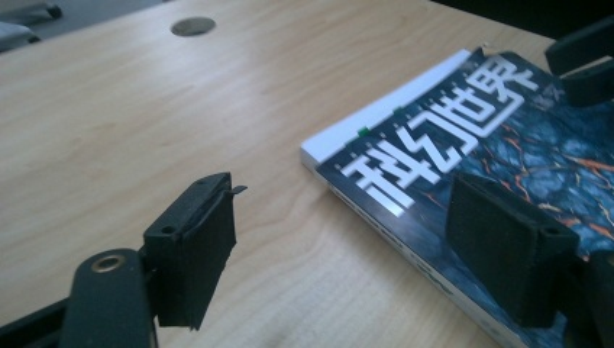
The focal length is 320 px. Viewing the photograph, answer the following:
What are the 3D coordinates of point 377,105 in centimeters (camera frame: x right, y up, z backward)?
(5.1, 5.0, -23.0)

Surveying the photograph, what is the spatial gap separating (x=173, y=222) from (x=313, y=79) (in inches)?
9.34

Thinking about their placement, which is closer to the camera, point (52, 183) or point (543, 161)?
point (543, 161)

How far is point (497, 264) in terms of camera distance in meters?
0.08

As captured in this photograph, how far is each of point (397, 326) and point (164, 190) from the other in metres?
0.16

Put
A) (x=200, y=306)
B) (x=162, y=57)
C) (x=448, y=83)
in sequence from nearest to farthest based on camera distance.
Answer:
(x=200, y=306), (x=448, y=83), (x=162, y=57)

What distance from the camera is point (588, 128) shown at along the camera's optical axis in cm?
19.9

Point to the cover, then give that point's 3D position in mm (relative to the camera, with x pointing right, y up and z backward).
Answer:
(469, 131), at (103, 27, -199)

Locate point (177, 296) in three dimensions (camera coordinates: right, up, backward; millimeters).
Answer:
(-29, -27, -68)

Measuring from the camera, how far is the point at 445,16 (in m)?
0.37

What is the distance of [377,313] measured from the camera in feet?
0.50

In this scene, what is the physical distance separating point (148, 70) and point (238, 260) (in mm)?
222

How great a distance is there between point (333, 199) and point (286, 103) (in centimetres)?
10.3

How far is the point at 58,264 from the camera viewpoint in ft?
0.56

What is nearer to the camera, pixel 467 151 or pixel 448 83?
pixel 467 151

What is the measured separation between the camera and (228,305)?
156mm

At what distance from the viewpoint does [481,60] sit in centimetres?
24.3

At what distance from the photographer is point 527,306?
2.69 inches
